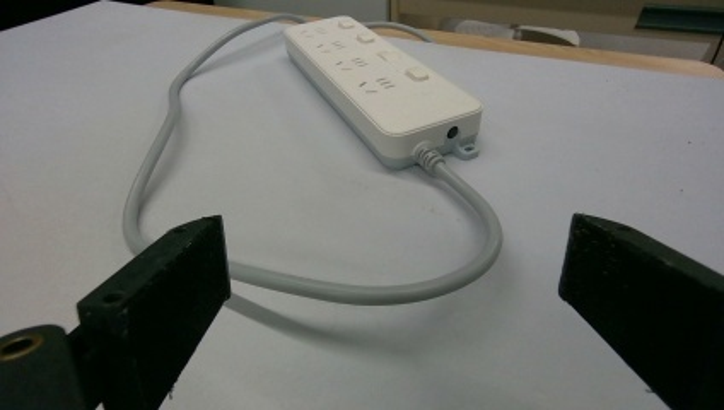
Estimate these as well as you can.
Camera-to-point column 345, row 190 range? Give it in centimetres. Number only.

21.9

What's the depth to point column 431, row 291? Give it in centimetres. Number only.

15.3

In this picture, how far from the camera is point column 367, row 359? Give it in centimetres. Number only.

14.4

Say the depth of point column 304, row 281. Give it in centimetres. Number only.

15.9

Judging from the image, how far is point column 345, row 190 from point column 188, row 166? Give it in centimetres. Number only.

11.0

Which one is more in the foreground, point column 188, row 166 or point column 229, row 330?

point column 229, row 330

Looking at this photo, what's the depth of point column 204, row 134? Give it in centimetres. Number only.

27.4

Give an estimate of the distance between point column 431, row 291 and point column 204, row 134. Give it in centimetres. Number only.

20.8

